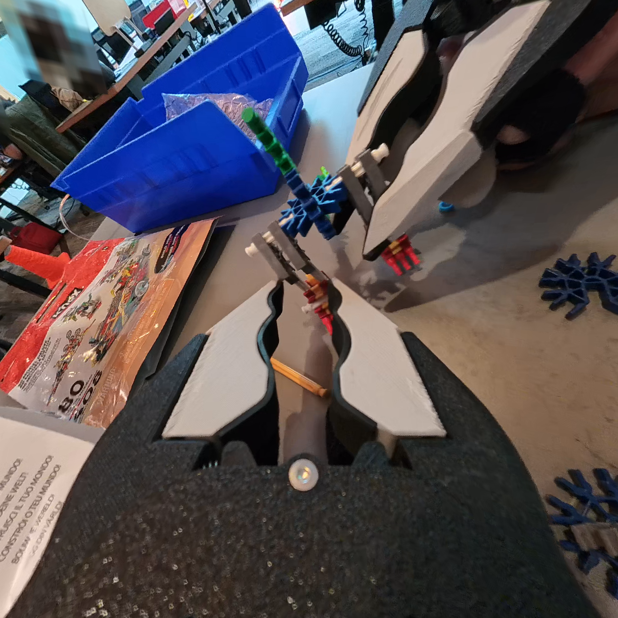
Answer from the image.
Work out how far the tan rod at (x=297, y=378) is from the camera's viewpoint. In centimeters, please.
Maybe 16.8cm.
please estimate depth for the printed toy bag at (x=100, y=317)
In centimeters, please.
It's 31.0cm away.
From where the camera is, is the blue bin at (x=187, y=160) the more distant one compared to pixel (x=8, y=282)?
nope
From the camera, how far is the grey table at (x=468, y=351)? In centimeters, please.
That's 14.0cm.
